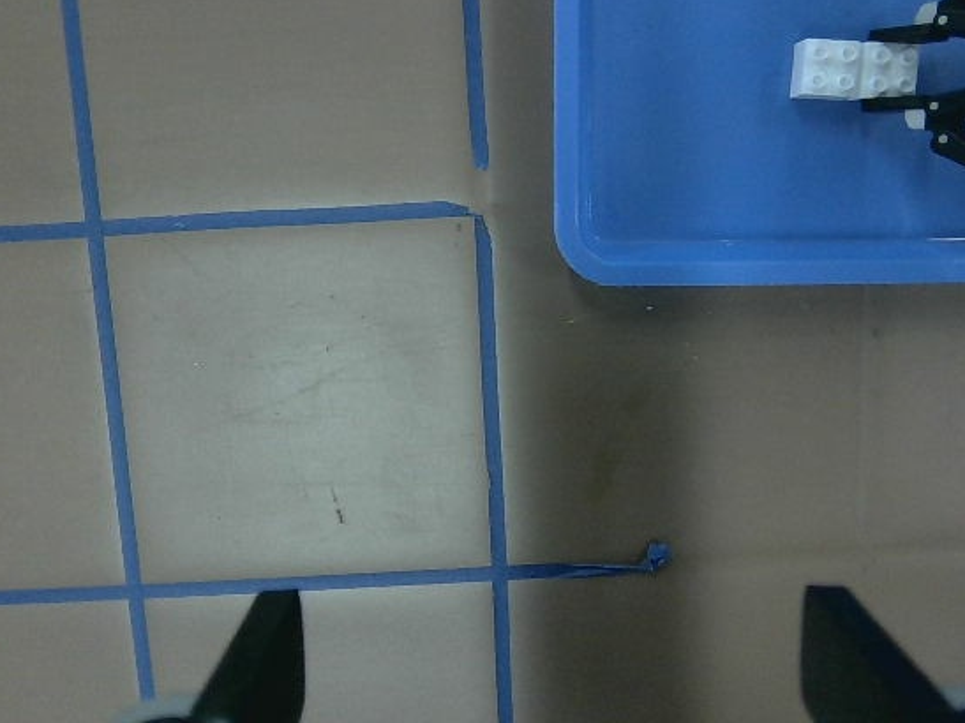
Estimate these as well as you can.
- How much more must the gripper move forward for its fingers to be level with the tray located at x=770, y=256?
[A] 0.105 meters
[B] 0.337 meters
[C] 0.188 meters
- B
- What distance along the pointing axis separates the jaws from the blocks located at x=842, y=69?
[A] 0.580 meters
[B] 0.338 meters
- B
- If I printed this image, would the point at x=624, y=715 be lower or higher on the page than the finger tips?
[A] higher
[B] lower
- B
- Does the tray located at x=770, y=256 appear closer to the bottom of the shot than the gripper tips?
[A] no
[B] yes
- A
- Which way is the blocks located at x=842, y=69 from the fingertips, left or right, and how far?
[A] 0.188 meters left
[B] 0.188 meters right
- B
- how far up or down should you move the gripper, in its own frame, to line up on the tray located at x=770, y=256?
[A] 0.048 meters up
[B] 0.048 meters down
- A
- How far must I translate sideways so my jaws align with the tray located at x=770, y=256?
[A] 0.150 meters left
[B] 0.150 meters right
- B
